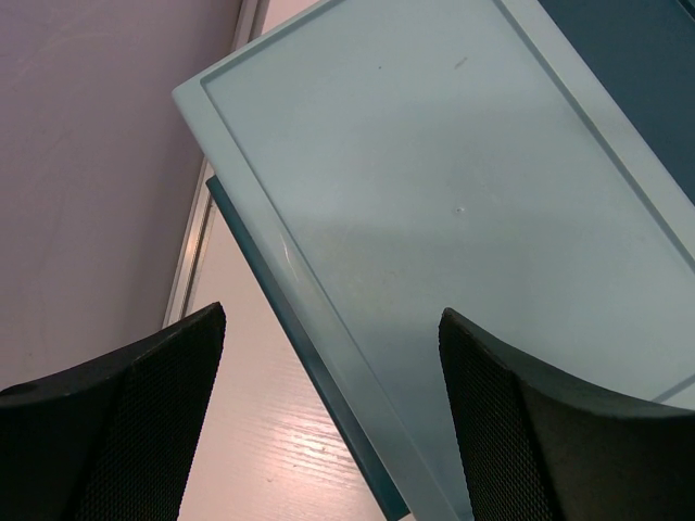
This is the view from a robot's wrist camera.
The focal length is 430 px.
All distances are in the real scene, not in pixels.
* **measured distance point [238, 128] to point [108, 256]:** 17 centimeters
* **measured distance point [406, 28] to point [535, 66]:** 6 centimeters
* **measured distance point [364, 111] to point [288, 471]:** 27 centimeters
